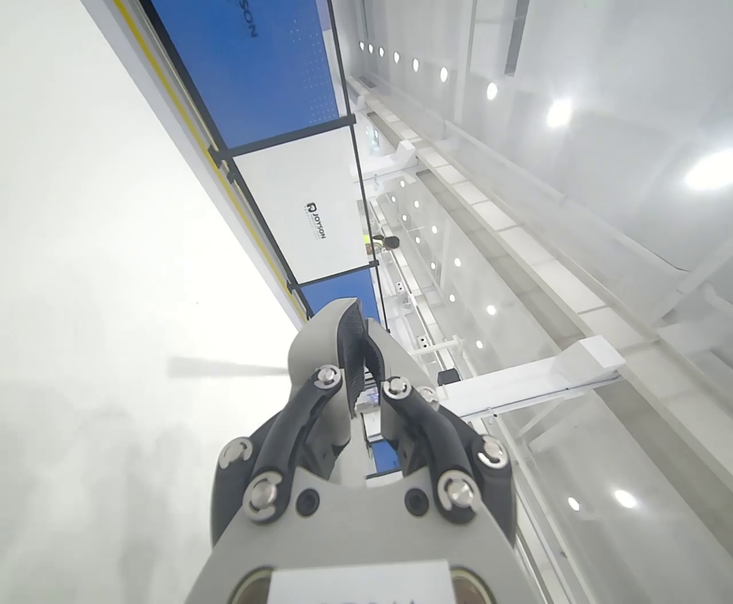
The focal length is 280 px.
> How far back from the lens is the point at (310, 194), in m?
Approx. 2.17 m.
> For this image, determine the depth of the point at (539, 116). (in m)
Approx. 3.78 m.
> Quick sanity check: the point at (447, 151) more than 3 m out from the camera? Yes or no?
Yes.
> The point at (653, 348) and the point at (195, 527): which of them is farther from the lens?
The point at (653, 348).
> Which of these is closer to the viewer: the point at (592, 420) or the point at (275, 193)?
The point at (275, 193).
